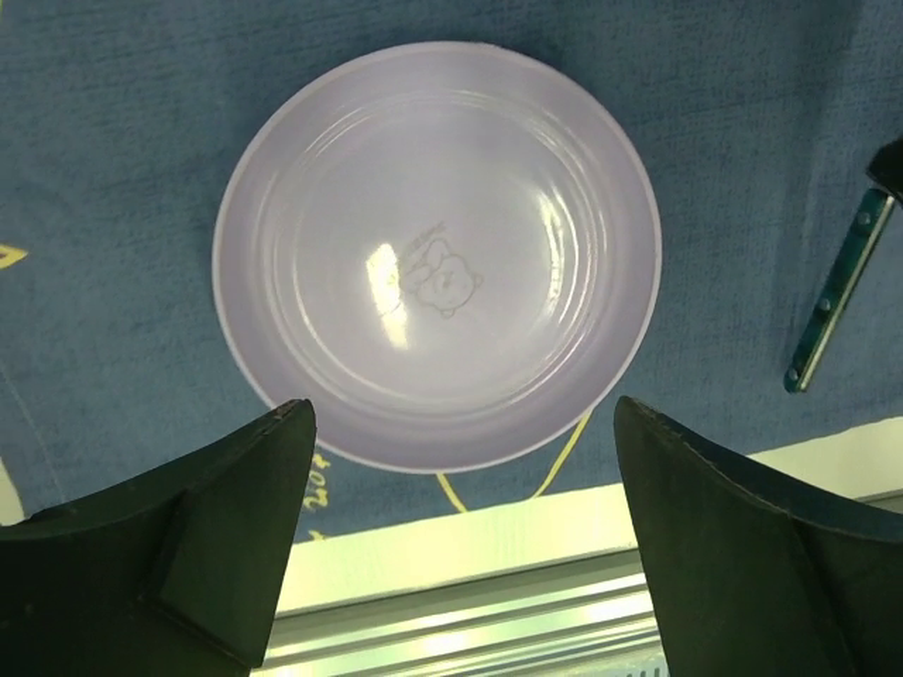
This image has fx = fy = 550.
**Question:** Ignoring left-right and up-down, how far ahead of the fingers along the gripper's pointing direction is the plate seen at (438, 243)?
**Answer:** Approx. 4.8 in.

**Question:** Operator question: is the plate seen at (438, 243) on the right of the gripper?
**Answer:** No.

